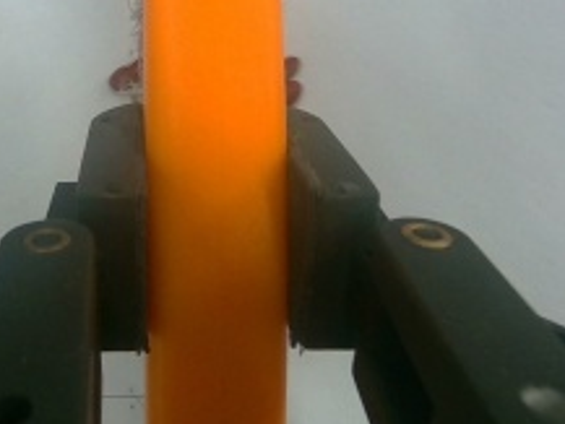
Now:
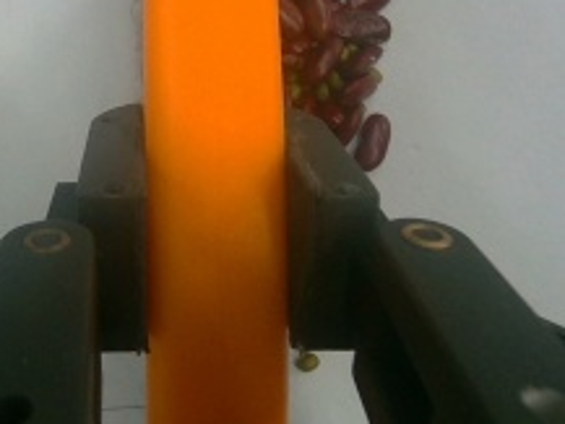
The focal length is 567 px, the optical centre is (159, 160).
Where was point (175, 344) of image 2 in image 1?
on the gripper
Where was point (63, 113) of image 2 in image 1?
[27, 170]
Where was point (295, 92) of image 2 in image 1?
hidden
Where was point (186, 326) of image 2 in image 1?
moved
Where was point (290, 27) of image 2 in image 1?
hidden
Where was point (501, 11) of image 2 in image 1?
[394, 114]
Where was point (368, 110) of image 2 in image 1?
hidden
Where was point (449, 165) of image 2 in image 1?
hidden
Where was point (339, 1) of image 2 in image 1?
hidden
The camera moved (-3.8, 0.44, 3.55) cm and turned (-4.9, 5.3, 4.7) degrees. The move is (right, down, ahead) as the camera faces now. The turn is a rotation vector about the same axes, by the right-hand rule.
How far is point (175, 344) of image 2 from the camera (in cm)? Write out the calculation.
In image 1: it moves with the camera, so can't triangulate
Depth by eye ≈ 8.5 cm
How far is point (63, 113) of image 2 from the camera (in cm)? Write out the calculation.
In image 1: (27, 170)
Lens distortion: small
Without the rotation = (27, 170) rotated by (4.9, -5.3, -4.7) degrees = (-31, 134)
Disparity in x = -31 - 63 = -94 px
Pixels from centre = -31 - 159 = -190 px
Depth = (focal length × move right - pixels from centre × move ahead) / disparity = (567 × (-3.8) - (-190) × 3.55) / (-94) = (-2154.6 - (-674.5)) / (-94) = -1480.1 / (-94) = 15.7 cm
